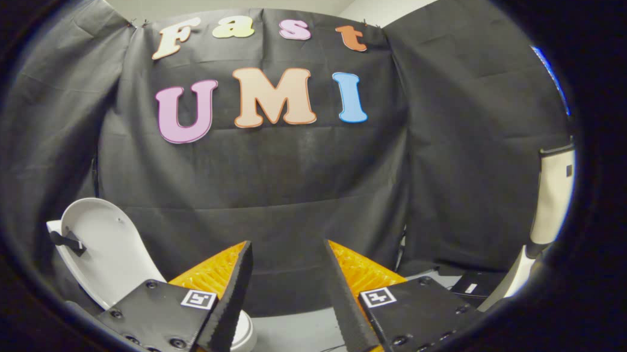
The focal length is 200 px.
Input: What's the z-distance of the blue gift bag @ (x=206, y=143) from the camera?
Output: No blue gift bag in view
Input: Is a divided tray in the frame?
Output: No
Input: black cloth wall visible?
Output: Yes
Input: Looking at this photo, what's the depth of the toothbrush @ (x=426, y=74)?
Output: No toothbrush in view
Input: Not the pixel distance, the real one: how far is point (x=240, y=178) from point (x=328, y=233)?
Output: 444 millimeters
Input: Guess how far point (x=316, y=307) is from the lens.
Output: 761 millimeters
